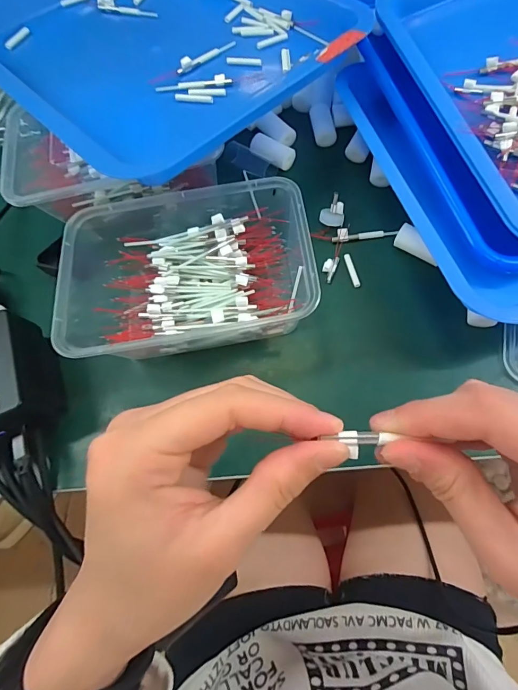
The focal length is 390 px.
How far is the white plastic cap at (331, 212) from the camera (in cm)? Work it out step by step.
Edge pixels: (336, 192), (336, 228)
True size ≈ 3.1 cm
Size in pixels = 228 − 192 = 36 px
Distance = focal length × true size / size in pixels = 390 × 3.1 / 36 = 33.6 cm
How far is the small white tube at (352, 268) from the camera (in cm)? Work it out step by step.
Edge pixels: (345, 253), (358, 288)
True size ≈ 3.0 cm
Size in pixels = √((358 − 345)² + (288 − 253)²) = 37 px
Distance = focal length × true size / size in pixels = 390 × 3.0 / 37 = 31.6 cm
